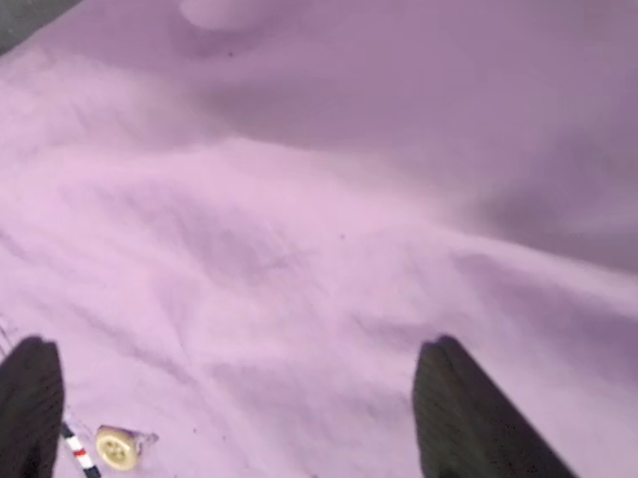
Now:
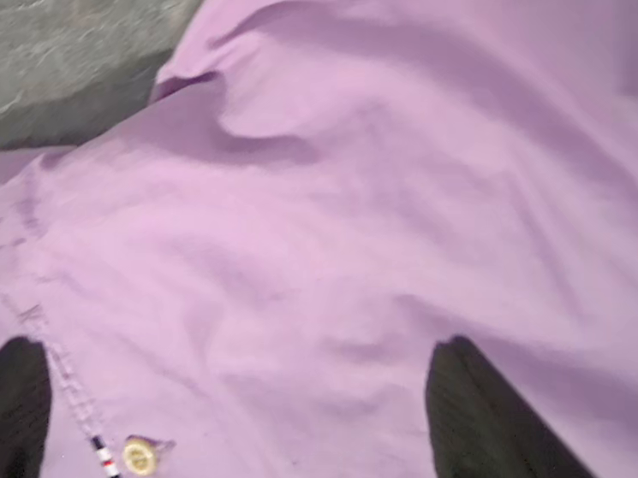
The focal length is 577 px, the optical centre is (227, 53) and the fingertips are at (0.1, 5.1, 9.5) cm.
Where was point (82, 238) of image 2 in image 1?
[2, 190]
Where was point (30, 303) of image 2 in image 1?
out of view
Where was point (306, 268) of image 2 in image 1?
[321, 220]
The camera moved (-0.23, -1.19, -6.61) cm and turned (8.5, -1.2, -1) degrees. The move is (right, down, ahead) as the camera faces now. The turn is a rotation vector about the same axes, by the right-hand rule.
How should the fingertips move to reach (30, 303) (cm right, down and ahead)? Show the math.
In image 1: out of view, so can't triangulate
Depth ≈ 23.6 cm
Right of the camera ≈ -8.1 cm
Down from the camera ≈ 9.6 cm
Offset = (right, down, depth) − fingertips = (-8.1, 9.6, 23.6) − (0.1, 5.1, 9.5) = (-8.2, 4.5, 14.1) cm
Between the fingers? no
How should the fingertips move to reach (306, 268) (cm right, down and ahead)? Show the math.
In image 1: (321, 220)
Lens distortion: small, but non-square pixels can throw off triangulation
Depth ≈ 18.5 cm
Right of the camera ≈ 2.5 cm
Down from the camera ≈ 6.4 cm
Offset = (right, down, depth) − fingertips = (2.5, 6.4, 18.5) − (0.1, 5.1, 9.5) = (2.4, 1.3, 9.0) cm
Between the fingers? no
